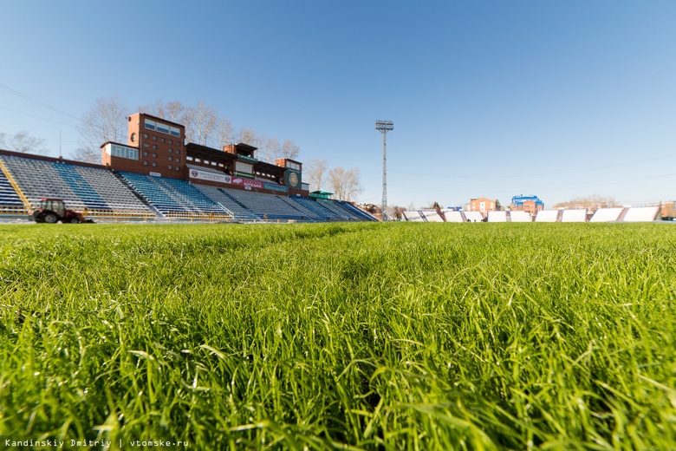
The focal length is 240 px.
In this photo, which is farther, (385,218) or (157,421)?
(385,218)

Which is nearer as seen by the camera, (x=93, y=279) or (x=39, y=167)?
(x=93, y=279)

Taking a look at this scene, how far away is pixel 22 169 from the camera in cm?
2381

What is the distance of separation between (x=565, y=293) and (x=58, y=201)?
26.6 meters

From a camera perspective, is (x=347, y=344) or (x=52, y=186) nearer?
(x=347, y=344)

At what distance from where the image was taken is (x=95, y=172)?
27.8 metres

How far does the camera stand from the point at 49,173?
25.0 meters

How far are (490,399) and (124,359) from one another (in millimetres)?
1211

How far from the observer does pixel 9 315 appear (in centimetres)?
129

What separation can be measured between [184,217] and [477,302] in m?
32.5

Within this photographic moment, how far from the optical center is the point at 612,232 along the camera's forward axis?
5.43 meters

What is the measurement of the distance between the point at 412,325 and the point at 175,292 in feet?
5.03

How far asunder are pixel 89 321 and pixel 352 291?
1450 mm

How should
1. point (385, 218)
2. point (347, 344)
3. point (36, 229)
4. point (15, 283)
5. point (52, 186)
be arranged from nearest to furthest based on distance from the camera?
1. point (347, 344)
2. point (15, 283)
3. point (36, 229)
4. point (52, 186)
5. point (385, 218)

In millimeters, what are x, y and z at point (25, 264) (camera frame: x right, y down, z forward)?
(-3184, 393, 2490)

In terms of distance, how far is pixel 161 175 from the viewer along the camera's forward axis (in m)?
32.0

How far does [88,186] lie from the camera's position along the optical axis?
25594 mm

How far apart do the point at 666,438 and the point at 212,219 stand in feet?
105

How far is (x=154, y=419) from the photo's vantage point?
2.19 feet

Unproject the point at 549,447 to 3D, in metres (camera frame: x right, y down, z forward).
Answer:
(0.38, 0.40, 0.44)

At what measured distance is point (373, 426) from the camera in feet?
2.07

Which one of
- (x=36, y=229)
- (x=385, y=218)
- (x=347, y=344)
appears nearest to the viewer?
(x=347, y=344)

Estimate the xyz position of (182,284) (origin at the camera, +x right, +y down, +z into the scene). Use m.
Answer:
(-1.33, 0.50, 2.08)
